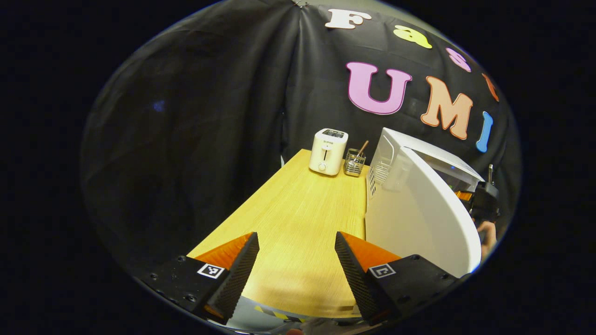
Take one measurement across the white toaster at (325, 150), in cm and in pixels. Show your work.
Real span ≈ 11.9 cm
Endpoints: (312, 147), (343, 155)
Span in the image = √((343 − 312)² + (155 − 147)²) = 32 px
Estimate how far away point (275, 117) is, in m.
0.70
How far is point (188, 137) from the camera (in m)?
0.32
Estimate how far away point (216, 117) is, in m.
0.39
